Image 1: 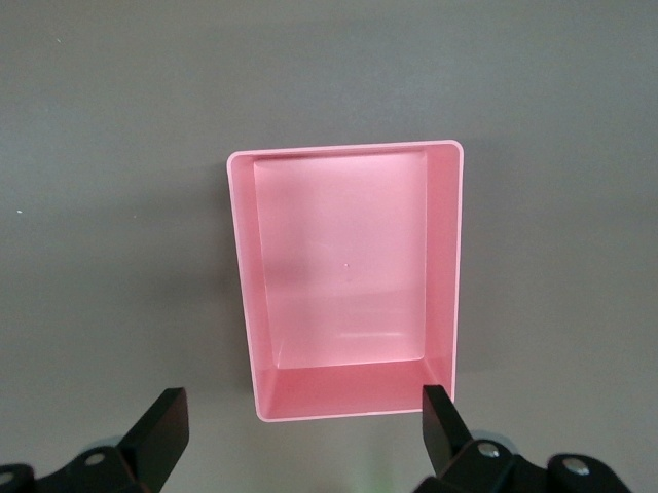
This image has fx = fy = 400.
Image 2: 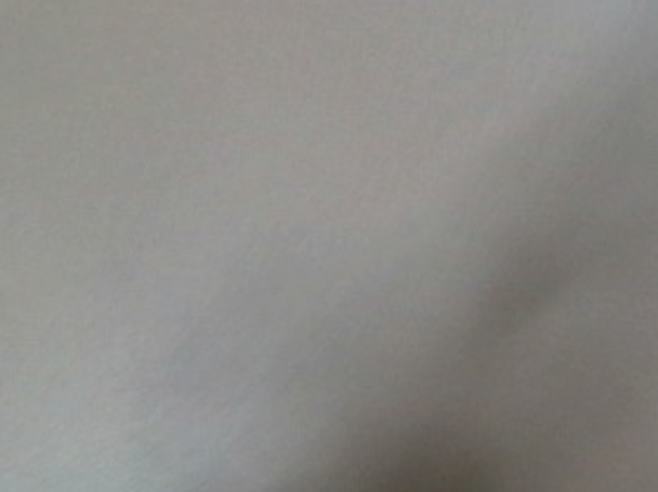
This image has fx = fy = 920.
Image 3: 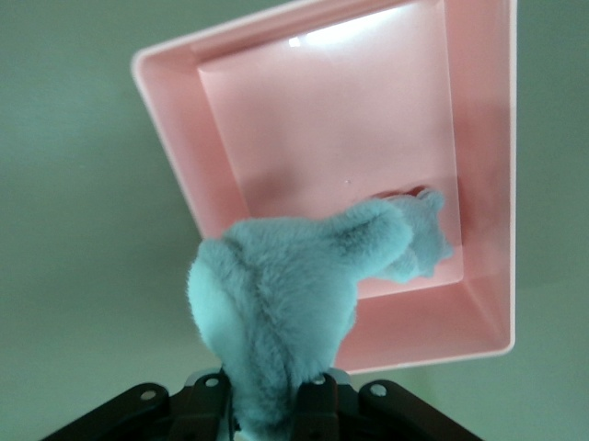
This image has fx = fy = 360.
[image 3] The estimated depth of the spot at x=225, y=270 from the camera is 13 centimeters.
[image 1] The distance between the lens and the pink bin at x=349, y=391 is 52 centimeters.
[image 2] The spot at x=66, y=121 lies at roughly 26 centimeters from the camera.
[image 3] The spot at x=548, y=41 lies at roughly 30 centimeters from the camera.
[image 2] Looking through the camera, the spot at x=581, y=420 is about 24 centimeters away.
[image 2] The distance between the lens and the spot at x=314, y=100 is 25 centimeters.
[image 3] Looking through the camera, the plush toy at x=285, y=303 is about 12 centimeters away.
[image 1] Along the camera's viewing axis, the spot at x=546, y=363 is 59 centimeters out.
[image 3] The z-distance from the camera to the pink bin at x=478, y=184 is 31 centimeters.
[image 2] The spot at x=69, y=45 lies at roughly 26 centimeters from the camera.
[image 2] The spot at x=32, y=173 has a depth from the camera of 27 centimeters.
